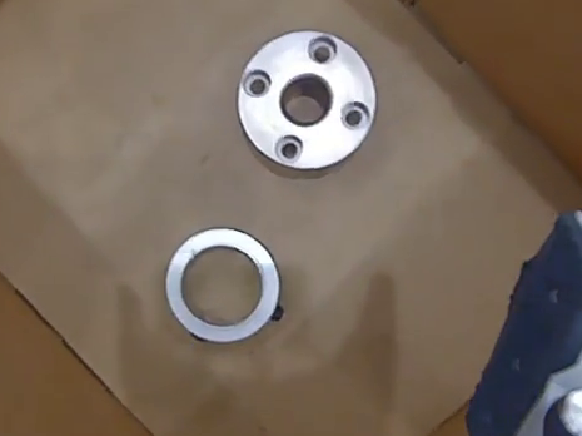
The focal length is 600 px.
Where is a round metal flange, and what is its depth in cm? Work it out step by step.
Pixel: (304, 94)
Endpoints: (307, 30), (307, 169)
Size in the image = 169 - 30 = 139 px
True size: about 5.8 cm
Distance = focal length * true size / size in the image = 600 * 5.8 / 139 = 25.0 cm
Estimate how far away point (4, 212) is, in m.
0.279
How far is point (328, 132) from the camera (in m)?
0.246
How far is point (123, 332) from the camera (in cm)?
27.7
